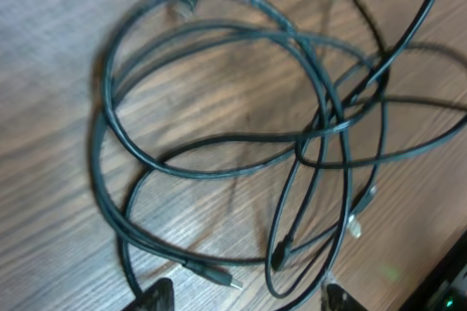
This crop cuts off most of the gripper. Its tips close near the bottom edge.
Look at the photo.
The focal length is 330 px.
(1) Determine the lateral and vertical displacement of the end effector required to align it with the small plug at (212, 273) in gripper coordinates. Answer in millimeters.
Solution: Left by 27 mm, then down by 86 mm.
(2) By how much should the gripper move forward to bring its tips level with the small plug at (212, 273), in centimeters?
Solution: 10.6 cm.
